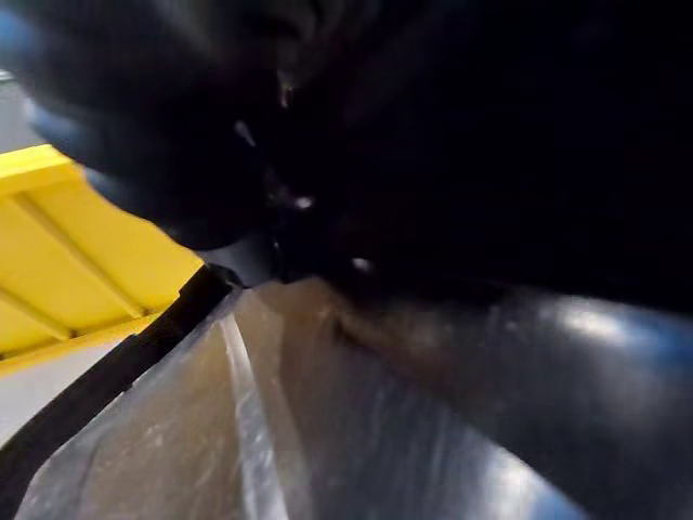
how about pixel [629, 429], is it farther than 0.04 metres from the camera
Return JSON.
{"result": true}
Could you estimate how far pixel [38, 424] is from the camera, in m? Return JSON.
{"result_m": 0.145}
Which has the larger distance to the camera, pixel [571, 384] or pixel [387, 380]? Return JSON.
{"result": "pixel [387, 380]"}
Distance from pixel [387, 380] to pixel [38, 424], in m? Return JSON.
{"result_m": 0.150}
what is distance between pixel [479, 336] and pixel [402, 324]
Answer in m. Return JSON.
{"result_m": 0.025}
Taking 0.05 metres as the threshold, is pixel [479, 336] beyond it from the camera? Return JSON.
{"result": true}
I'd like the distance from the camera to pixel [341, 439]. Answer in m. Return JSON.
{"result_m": 0.105}
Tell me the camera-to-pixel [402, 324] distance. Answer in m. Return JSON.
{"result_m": 0.114}
